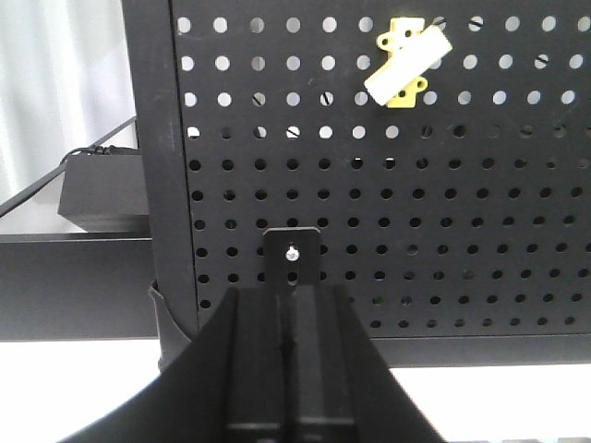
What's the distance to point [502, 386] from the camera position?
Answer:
~0.261 m
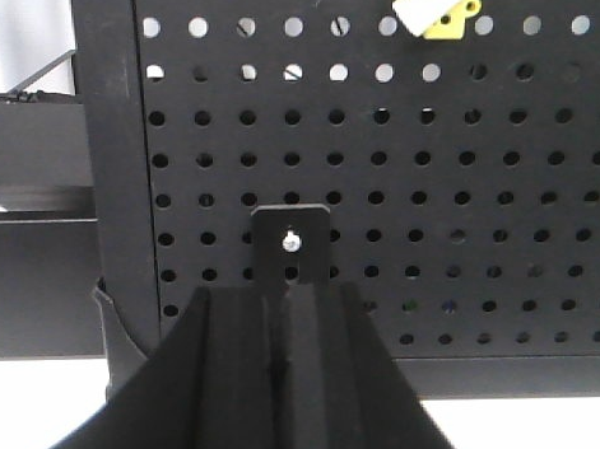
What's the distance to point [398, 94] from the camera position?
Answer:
~0.216 m
